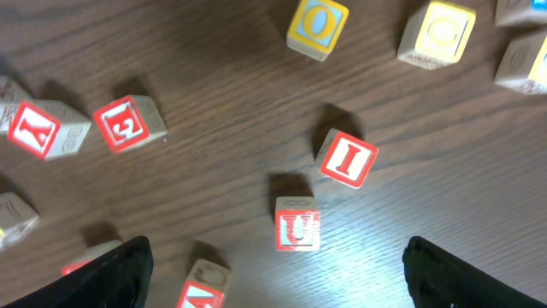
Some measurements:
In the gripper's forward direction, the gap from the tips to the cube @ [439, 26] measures 0.113 metres.
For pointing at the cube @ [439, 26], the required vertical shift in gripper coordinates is up.
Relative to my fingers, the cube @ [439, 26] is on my right.
